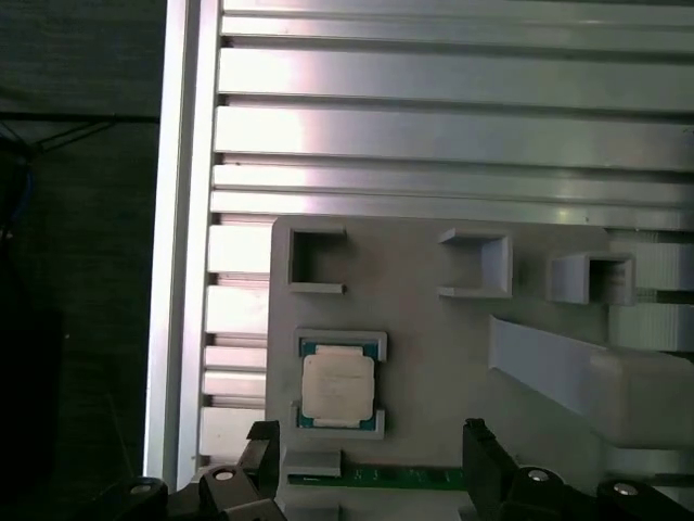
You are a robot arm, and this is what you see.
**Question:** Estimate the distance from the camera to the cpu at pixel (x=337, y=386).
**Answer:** roughly 25.9 cm

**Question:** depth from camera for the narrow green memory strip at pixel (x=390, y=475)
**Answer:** roughly 26.1 cm

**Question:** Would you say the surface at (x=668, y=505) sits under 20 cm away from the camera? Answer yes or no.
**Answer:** yes

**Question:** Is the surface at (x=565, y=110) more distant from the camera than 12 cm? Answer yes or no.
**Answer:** yes

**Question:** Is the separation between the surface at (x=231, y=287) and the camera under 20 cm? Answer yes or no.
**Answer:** no

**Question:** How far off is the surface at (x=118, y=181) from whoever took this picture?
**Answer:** roughly 116.1 cm

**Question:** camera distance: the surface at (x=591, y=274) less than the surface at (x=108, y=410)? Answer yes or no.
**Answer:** yes

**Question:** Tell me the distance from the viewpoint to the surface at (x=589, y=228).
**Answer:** roughly 27.7 cm

